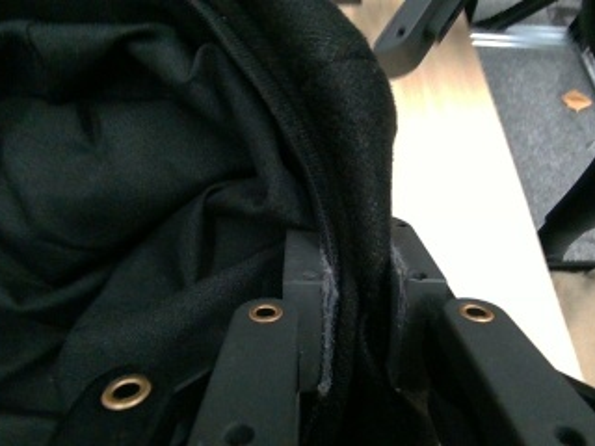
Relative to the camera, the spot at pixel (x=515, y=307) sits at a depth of 19cm.
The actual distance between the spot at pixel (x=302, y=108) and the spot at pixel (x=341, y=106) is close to 1cm.
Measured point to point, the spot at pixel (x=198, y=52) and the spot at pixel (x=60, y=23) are 5cm apart.
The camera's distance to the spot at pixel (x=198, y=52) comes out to 10cm.
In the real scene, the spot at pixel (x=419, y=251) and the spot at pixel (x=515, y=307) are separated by 14cm, point to point.
